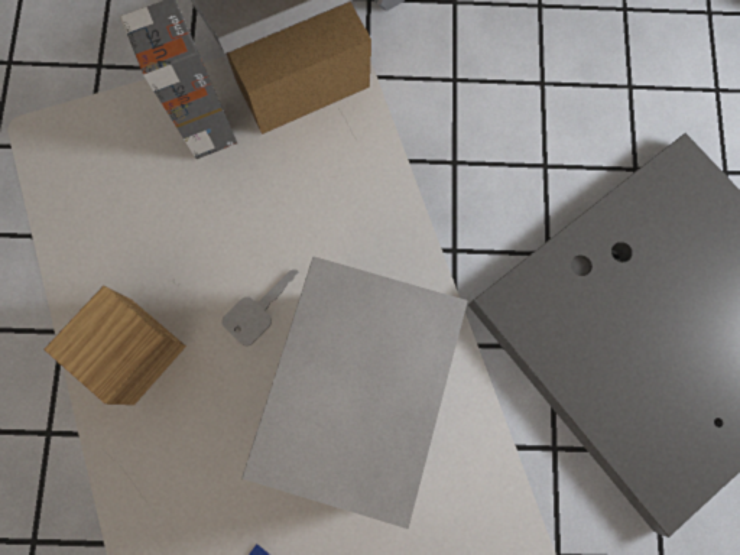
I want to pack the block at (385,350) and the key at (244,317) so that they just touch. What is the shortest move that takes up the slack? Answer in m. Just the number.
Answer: 0.019
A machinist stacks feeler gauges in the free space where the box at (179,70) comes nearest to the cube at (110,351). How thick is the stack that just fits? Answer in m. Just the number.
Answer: 0.093
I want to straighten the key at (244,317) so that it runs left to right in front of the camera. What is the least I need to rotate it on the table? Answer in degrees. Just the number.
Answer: 47
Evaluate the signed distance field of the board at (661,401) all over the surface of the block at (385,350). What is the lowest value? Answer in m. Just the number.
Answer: 0.021
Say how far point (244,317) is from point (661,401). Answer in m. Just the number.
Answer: 0.235
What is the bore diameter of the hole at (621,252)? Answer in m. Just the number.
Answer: 0.012
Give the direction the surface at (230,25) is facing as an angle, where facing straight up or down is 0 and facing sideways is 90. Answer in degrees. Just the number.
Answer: 37
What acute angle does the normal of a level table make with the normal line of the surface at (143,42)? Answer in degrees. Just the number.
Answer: 0
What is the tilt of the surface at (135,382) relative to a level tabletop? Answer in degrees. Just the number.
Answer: 89
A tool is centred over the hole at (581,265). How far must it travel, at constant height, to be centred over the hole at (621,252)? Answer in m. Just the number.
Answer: 0.025
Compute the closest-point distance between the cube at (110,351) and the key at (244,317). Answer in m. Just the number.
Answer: 0.023
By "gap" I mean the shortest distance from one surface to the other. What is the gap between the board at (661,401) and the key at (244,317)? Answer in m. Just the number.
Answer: 0.101
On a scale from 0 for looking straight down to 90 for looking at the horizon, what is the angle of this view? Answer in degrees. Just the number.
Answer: 12
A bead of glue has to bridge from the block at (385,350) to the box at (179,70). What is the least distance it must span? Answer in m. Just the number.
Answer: 0.109
